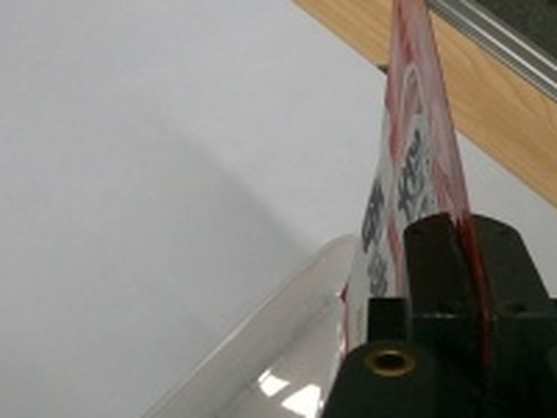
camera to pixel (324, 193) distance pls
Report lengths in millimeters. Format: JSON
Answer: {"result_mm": 368}
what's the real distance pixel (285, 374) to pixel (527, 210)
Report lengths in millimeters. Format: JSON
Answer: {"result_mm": 180}
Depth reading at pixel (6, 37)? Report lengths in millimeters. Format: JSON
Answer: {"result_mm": 423}
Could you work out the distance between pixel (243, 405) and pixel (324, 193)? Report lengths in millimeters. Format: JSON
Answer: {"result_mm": 130}
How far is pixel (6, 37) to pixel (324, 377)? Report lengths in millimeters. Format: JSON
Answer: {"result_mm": 293}
